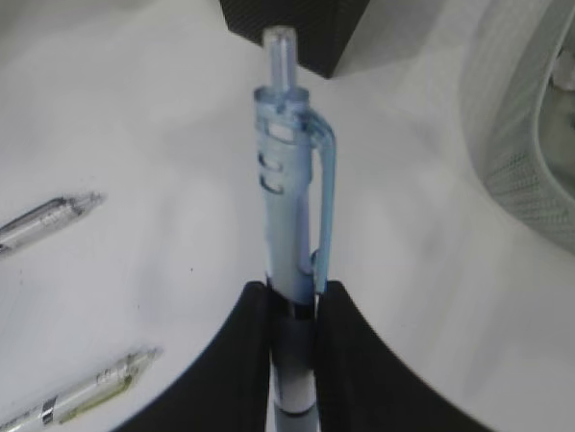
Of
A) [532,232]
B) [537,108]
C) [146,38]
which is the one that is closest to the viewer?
[537,108]

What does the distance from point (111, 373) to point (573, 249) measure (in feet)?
0.842

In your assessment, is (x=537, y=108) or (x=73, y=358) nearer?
(x=537, y=108)

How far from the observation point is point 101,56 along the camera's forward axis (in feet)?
0.952

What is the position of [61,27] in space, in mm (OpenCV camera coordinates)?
(-141, -117, 293)

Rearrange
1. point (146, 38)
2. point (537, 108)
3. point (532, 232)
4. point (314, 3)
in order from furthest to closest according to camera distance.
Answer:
point (146, 38) → point (532, 232) → point (314, 3) → point (537, 108)

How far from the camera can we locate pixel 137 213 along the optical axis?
0.915ft

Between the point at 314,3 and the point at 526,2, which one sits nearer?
the point at 314,3

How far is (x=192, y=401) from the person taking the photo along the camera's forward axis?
71 mm

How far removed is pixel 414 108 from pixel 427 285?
10.4 cm

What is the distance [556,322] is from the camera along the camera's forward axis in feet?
0.863

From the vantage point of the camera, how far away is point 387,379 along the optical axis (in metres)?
0.076

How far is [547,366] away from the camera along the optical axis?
0.260 m

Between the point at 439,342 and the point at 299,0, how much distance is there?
0.633 feet

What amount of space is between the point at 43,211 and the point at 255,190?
123 millimetres

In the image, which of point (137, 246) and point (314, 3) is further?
point (137, 246)

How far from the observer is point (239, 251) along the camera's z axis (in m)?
0.274

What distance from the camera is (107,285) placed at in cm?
27.5

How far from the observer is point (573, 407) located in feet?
0.844

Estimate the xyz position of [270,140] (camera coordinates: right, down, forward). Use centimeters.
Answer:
(-0.3, -1.4, 9.0)

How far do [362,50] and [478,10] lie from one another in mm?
75

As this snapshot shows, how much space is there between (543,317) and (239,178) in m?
0.188

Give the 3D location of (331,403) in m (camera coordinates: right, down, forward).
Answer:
(0.009, 0.037, 0.094)
